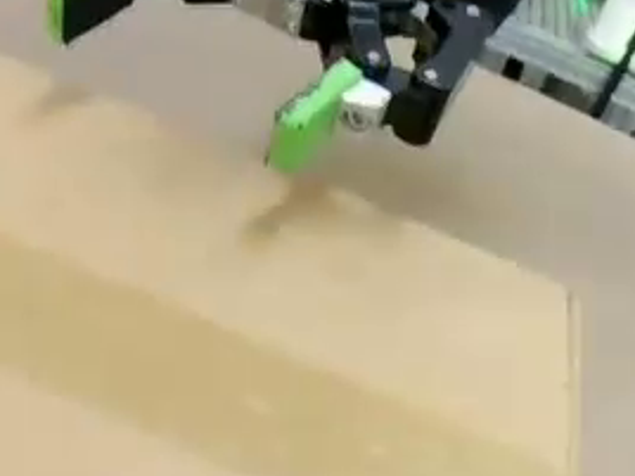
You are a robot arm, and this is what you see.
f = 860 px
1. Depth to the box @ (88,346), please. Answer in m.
Approx. 0.205 meters
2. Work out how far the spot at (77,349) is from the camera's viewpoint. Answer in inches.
Approx. 8.0 inches
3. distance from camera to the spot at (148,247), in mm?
Approx. 245 millimeters
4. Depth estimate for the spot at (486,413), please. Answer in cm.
Approx. 23.2 centimeters
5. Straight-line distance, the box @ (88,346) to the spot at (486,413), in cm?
Approx. 10.9 centimeters
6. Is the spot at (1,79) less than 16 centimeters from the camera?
No
